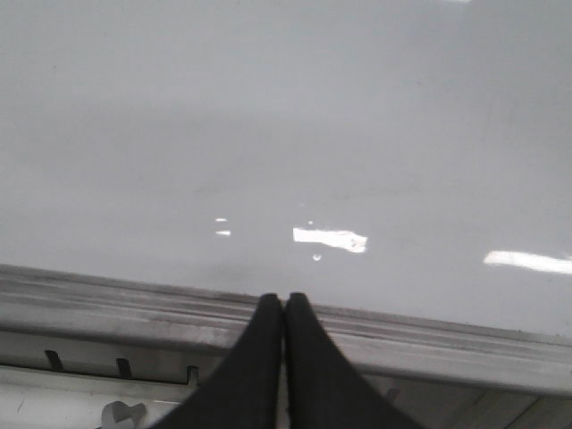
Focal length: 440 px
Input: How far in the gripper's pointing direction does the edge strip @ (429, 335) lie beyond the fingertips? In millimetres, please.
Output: 30 mm
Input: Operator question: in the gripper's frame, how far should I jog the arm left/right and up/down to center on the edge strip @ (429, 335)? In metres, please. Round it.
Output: right 0.05 m, down 0.03 m
